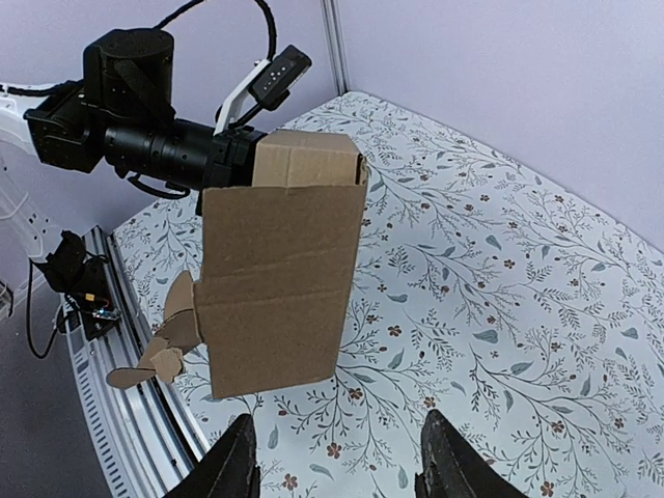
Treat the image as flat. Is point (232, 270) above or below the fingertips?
above
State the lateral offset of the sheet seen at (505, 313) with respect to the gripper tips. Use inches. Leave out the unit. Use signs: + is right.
9.1
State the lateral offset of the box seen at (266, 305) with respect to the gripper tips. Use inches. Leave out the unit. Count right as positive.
-1.0
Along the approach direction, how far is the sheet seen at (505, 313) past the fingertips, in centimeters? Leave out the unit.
28.9
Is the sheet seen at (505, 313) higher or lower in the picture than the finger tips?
higher
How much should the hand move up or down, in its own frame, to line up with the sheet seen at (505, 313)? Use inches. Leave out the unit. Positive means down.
6.9
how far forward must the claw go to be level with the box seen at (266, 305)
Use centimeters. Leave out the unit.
4.5
